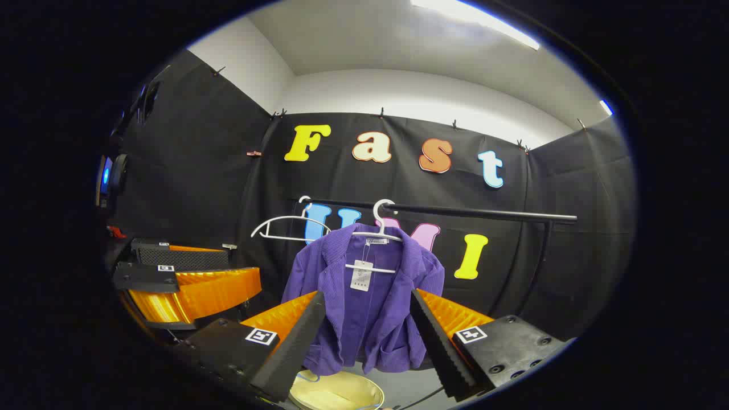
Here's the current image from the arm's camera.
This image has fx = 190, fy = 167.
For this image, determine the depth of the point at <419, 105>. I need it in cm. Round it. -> 122 cm from the camera.
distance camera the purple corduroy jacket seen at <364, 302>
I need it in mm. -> It's 438 mm away.
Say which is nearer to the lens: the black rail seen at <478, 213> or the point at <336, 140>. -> That's the black rail seen at <478, 213>.
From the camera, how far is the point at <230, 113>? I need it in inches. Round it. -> The point at <230, 113> sits about 32 in away.
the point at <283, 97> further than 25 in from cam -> yes
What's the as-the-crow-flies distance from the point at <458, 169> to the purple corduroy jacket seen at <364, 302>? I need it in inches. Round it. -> Around 38 in.
